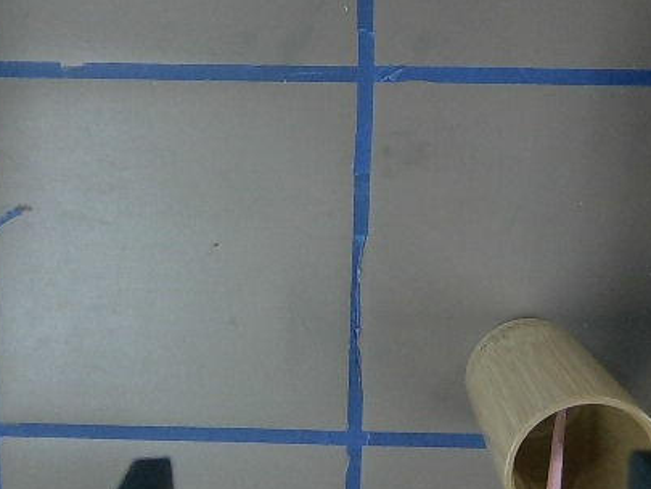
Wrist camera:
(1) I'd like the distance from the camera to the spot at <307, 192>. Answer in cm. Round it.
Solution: 47 centimetres
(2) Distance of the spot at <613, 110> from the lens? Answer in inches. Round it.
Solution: 18 inches
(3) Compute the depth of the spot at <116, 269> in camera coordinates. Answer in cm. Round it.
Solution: 49 centimetres
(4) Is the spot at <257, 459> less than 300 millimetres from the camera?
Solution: no
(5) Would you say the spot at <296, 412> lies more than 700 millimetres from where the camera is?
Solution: no
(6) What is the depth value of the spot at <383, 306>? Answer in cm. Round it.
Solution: 49 centimetres
